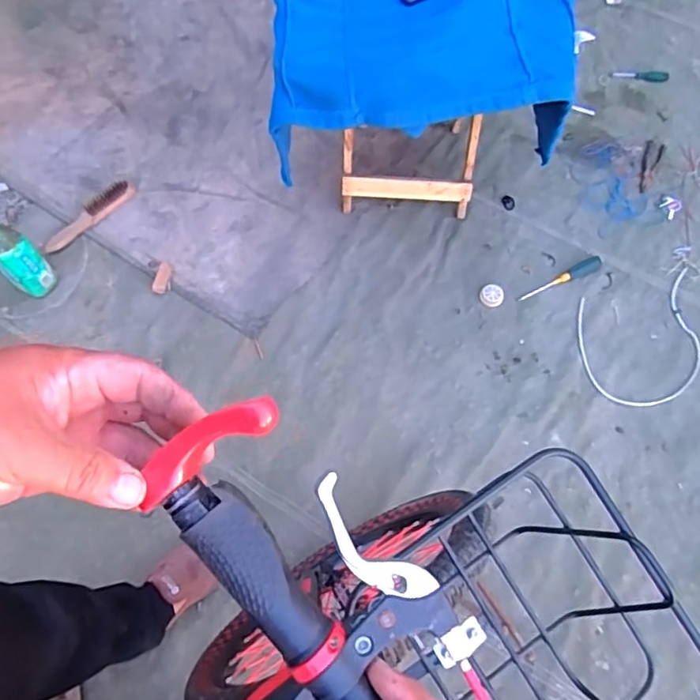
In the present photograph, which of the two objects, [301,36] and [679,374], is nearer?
[301,36]

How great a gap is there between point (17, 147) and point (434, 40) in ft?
3.965

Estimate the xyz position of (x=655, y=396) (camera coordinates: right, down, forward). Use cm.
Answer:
(63.2, 9.6, 120.1)

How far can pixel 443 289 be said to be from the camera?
131.8 centimetres

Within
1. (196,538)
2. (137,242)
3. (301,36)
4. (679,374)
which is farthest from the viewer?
(137,242)

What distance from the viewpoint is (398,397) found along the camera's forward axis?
4.059ft

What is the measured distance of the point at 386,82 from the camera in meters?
0.922

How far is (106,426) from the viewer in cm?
31.8

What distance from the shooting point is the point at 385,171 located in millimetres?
1462

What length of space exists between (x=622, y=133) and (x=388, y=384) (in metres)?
0.865

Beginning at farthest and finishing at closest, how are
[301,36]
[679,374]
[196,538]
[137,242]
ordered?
[137,242], [679,374], [301,36], [196,538]

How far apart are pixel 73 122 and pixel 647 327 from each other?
154.4 centimetres

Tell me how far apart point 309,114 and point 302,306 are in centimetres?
46.9

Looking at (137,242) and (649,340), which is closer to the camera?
(649,340)

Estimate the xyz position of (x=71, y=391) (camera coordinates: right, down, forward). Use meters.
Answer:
(-0.135, 0.020, 0.282)

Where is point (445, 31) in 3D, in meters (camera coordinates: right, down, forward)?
(0.153, -0.510, 0.931)

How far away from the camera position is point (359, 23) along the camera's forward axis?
3.141ft

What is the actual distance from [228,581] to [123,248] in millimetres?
1301

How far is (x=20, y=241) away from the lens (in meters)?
1.263

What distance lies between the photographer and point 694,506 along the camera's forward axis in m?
1.112

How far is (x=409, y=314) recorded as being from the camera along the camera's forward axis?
130.3 centimetres

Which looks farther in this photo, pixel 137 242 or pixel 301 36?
pixel 137 242

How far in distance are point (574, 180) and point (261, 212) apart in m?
0.766
